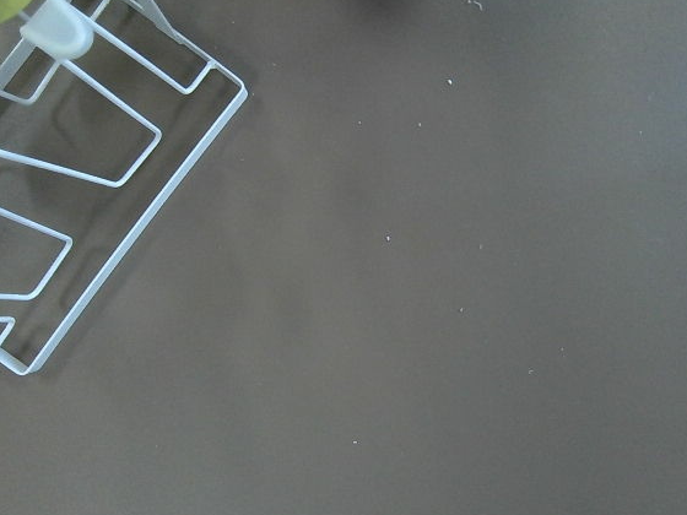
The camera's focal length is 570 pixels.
the spot at pixel (390, 58) distance to camera ... 14.7 in
depth to the spot at pixel (38, 171) ... 14.5 in
the spot at pixel (149, 462) range from camera ... 14.2 in
